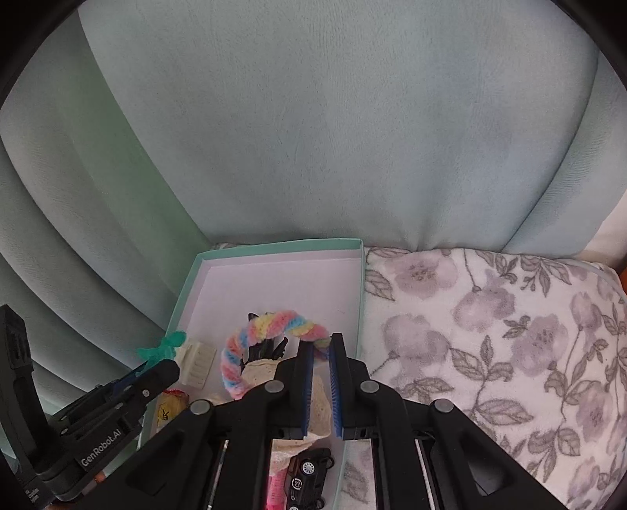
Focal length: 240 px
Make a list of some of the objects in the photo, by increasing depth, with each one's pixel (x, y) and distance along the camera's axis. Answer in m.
1. beige cloth: [256, 372], 0.169 m
2. yellow snack packet: [170, 403], 0.200 m
3. shallow white teal box: [322, 280], 0.262 m

